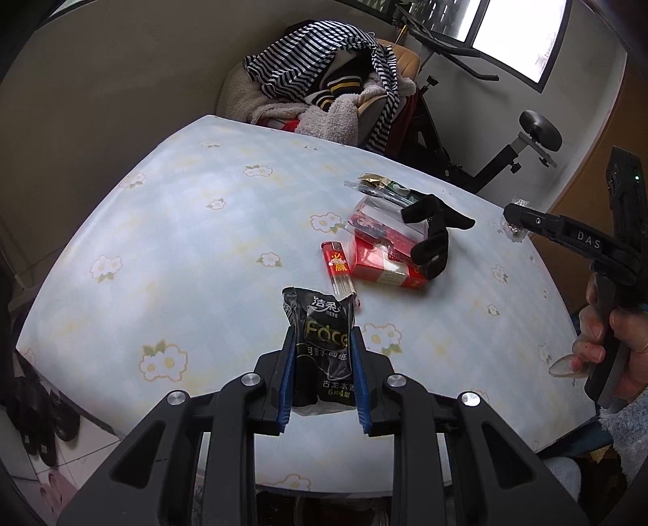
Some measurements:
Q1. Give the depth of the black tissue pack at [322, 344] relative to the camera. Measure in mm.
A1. 113

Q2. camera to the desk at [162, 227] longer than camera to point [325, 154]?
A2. no

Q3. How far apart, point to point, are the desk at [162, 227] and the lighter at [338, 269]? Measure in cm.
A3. 21.1

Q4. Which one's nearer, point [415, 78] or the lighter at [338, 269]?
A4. lighter at [338, 269]

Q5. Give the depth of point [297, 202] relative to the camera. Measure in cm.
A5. 32.7

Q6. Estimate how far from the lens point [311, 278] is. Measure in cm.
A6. 25.5

